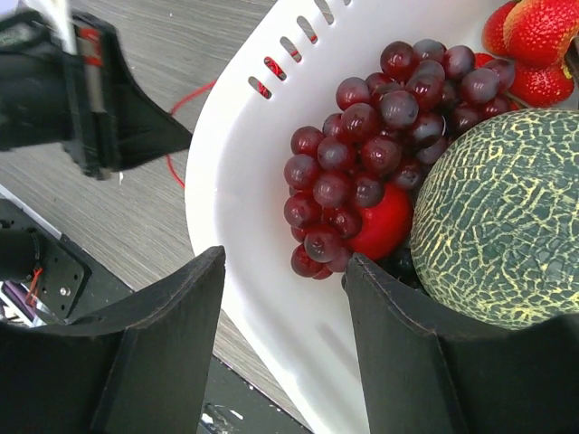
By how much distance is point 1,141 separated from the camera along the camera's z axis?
201mm

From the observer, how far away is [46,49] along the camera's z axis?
0.685 ft

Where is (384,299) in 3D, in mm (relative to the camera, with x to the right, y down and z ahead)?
(25, 22, 94)

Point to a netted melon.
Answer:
(498, 208)

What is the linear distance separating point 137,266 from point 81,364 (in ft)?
1.16

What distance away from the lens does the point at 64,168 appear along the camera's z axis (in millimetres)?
436

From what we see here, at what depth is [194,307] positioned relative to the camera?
0.347ft

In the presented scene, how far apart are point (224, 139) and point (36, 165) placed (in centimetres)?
41.2

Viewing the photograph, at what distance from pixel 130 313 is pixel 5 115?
0.601 feet

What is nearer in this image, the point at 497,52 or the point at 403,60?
the point at 403,60

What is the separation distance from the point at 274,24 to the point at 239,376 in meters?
0.28

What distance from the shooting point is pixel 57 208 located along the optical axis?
0.43 meters

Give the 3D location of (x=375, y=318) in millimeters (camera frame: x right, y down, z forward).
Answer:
(24, 29, 101)

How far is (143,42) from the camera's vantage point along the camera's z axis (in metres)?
0.40

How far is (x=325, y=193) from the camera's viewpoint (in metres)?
0.18

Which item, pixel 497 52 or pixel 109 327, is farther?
pixel 497 52

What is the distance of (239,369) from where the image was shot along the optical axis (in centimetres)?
32.0

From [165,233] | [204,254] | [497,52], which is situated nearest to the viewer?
[204,254]
